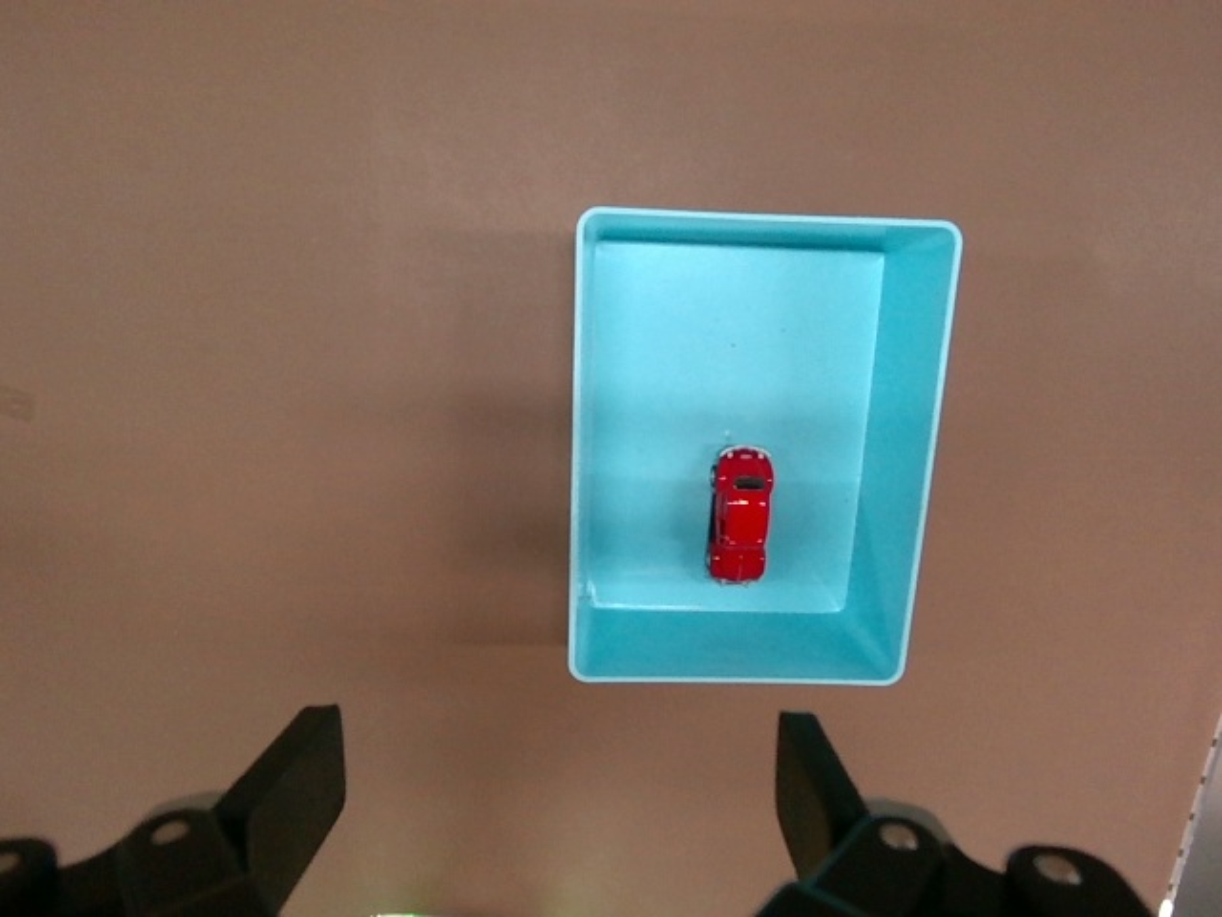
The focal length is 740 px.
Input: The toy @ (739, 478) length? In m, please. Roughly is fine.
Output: Roughly 0.11 m.
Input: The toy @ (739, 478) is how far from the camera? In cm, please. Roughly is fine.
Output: Approximately 56 cm.
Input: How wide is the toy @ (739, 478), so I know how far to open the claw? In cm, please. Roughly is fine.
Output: My estimate is 4 cm.
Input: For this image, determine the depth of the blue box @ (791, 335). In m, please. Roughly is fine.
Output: That's 0.57 m.
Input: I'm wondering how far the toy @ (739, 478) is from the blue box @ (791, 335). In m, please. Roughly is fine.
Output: ~0.12 m
